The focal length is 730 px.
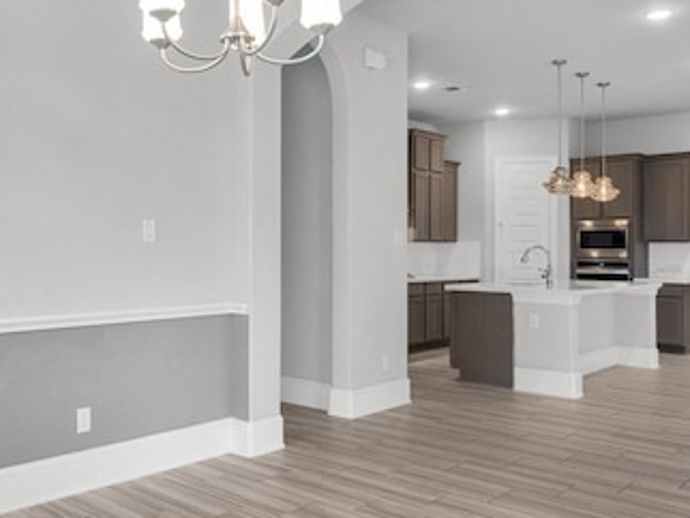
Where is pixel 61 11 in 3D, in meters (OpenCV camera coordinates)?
(-1.42, -1.25, 3.48)

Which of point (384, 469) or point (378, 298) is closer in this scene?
point (384, 469)

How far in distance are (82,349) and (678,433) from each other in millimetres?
4146

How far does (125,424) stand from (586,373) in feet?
17.6

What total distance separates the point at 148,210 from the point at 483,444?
2.65m

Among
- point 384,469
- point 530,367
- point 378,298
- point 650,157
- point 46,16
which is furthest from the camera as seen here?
point 650,157

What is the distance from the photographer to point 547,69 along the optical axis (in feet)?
25.5

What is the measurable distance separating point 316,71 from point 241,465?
123 inches

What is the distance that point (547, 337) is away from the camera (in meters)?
6.82

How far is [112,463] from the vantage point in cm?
375

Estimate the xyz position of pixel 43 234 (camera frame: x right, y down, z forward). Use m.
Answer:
(-1.48, -0.12, 3.41)

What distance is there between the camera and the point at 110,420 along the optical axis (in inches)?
148

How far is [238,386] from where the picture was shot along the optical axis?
4487 mm

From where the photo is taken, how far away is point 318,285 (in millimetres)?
5766

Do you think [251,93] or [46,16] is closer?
[46,16]

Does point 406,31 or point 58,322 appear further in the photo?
point 406,31

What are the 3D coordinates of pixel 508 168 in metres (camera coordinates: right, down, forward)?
(2.14, -1.23, 10.38)

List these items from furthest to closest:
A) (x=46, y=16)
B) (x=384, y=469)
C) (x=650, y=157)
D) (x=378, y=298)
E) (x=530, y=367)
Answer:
(x=650, y=157) > (x=530, y=367) > (x=378, y=298) > (x=384, y=469) > (x=46, y=16)

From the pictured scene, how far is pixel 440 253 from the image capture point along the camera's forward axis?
1045 cm

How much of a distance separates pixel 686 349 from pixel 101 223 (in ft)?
27.3

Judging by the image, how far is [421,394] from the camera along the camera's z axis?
21.4 ft

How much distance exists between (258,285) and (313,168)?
1.63 m

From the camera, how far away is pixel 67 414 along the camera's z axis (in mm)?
3544
